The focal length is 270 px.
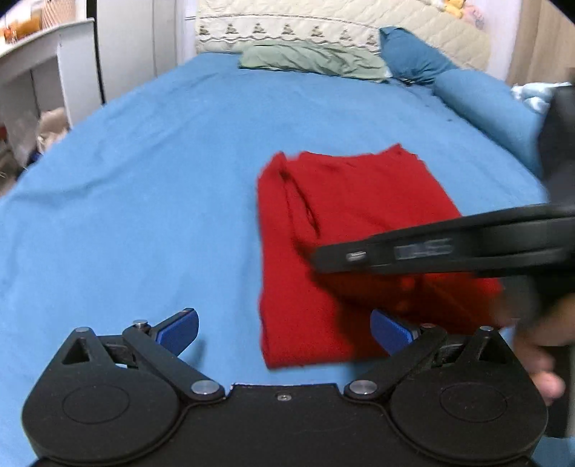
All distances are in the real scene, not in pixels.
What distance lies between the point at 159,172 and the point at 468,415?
0.36m

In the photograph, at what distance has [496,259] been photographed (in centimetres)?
7.6

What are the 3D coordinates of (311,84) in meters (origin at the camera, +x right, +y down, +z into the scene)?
(0.081, -0.533, 0.720)

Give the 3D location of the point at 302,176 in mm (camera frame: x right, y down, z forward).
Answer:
(18, -81, 273)

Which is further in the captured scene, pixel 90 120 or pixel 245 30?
pixel 245 30

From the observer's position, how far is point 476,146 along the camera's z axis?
530 millimetres

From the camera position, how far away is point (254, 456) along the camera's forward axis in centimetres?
4.1

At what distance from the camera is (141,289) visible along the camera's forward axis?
0.19 m

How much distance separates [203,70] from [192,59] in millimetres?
328

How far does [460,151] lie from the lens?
48.3 centimetres

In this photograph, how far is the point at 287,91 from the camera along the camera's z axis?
62.6 centimetres

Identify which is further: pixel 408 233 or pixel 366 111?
pixel 366 111

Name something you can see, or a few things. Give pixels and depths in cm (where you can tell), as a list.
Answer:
- red knit garment [341, 216]: 23.5 cm
- blue bedsheet [144, 216]: 25.0 cm
- blue pillow [413, 58]: 96.5 cm
- white desk [36, 54]
- green pillow [313, 59]: 86.9 cm
- rolled blue duvet [485, 104]: 59.5 cm

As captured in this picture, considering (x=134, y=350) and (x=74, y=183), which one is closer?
(x=134, y=350)

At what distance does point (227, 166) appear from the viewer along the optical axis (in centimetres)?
32.6

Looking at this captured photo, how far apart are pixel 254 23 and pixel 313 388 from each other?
5.115 ft

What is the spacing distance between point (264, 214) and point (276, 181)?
5.3 centimetres

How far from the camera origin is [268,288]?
0.20 metres
